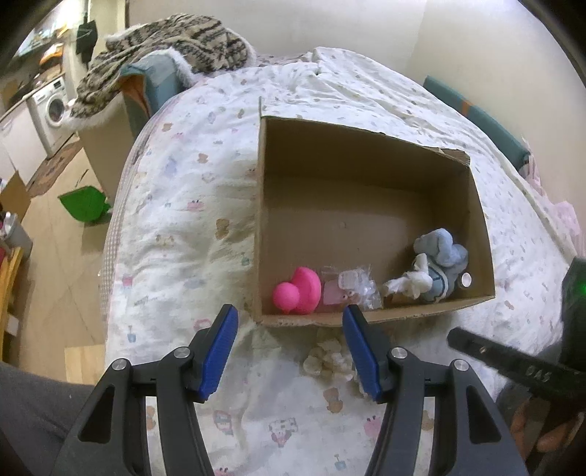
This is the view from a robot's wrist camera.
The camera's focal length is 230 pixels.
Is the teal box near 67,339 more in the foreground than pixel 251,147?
I can't answer that: there isn't a teal box in the photo.
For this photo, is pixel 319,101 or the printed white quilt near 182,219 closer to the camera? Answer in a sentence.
Depth-wise, of pixel 319,101 and the printed white quilt near 182,219, the nearer is the printed white quilt near 182,219.
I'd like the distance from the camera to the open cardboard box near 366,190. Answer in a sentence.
The open cardboard box near 366,190 sits 30.2 centimetres from the camera.
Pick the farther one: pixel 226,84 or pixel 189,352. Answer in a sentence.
Looking at pixel 226,84 and pixel 189,352, the one further back is pixel 226,84.
